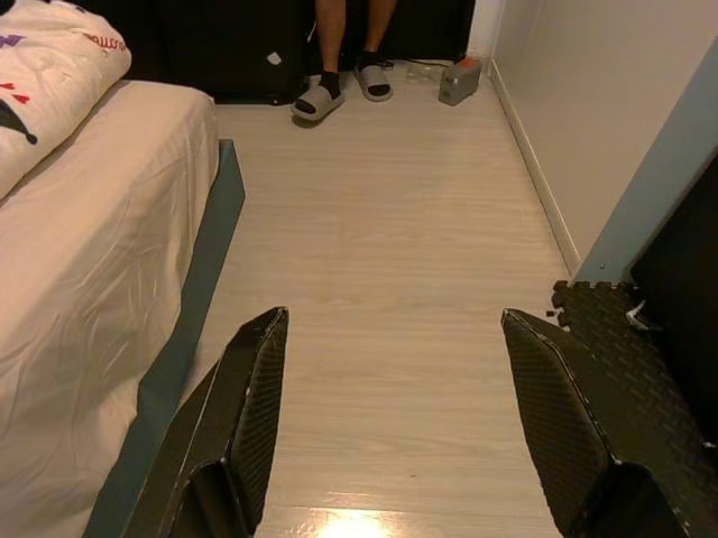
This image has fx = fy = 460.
- The spot at pixel (194, 413) or the spot at pixel (341, 290), farther from camera? Answer in a sentence.
- Between the spot at pixel (194, 413) and the spot at pixel (341, 290), the more distant from the lens is the spot at pixel (341, 290).
- Which has more distance from the camera: the spot at pixel (49, 40) or the spot at pixel (695, 94)? Answer in a sentence.
- Given the spot at pixel (695, 94) and the spot at pixel (49, 40), the farther one from the lens is the spot at pixel (49, 40).
- In this picture, how far from the camera is the spot at pixel (473, 451), in cm? No need to be exact. Answer in a sentence.
- From where the picture was taken, the spot at pixel (473, 451) is about 86 cm away.
- What's the distance from my viewpoint to the spot at pixel (411, 318), in cm? No need to be exact. Answer in a sentence.
- The range from the camera to the spot at pixel (411, 318) is 105 cm.
